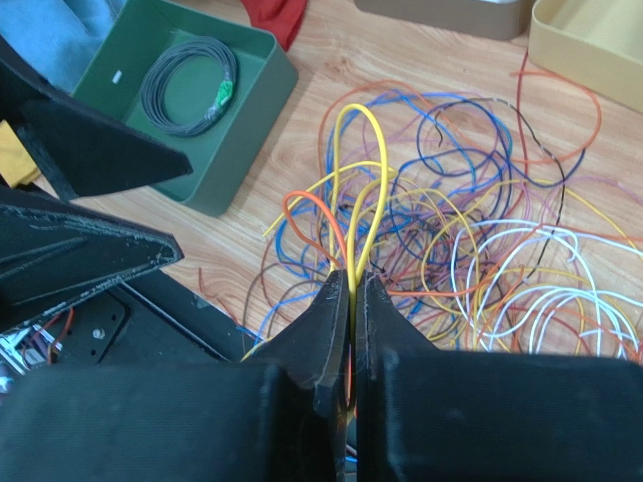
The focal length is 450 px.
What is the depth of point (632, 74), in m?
0.33
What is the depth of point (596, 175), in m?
0.36
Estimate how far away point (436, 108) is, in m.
0.42
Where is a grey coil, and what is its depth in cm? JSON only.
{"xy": [204, 47], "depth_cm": 50.3}
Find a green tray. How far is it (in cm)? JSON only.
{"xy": [158, 24], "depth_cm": 50.9}
